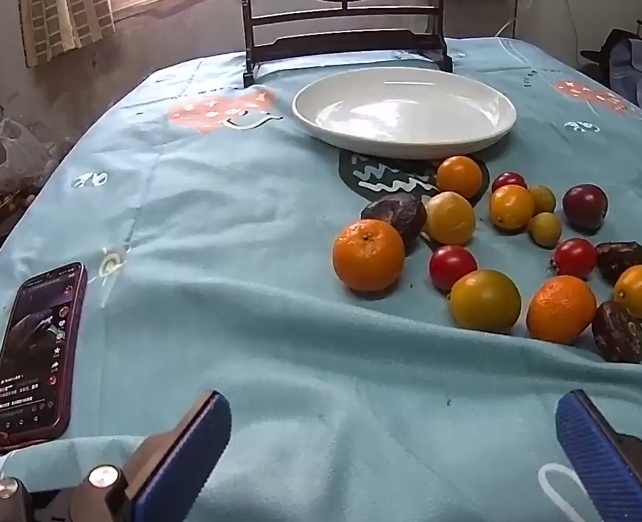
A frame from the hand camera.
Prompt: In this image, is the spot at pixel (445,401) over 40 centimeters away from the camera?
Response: No.

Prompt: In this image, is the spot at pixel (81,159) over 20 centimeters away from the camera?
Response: Yes.

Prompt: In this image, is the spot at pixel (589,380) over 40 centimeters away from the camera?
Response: No.

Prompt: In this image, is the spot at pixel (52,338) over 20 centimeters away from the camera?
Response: Yes.

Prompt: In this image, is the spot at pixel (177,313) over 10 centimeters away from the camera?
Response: Yes.

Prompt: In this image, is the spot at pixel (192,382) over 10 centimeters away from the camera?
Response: Yes.

